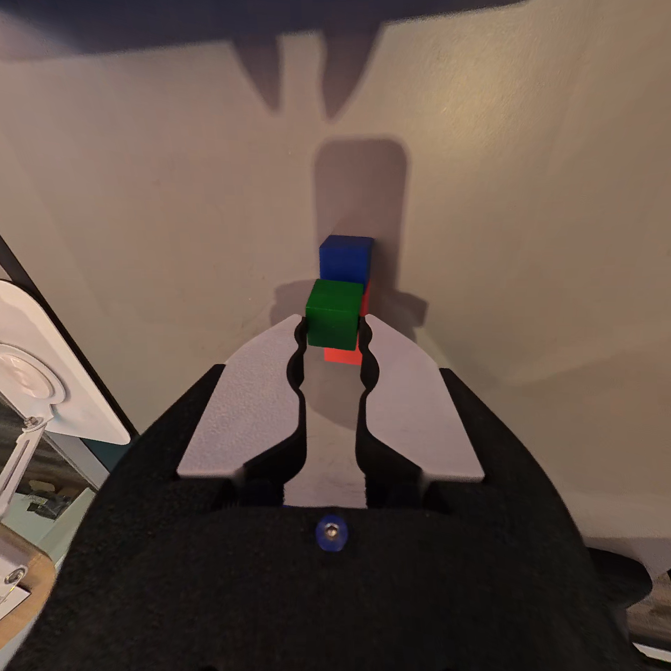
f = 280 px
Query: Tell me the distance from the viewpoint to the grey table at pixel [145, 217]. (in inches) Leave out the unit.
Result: 7.3
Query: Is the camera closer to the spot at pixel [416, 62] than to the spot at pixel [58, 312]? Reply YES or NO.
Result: YES
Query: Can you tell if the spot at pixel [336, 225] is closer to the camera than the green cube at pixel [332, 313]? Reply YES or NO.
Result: NO
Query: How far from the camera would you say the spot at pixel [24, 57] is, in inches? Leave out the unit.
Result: 5.8
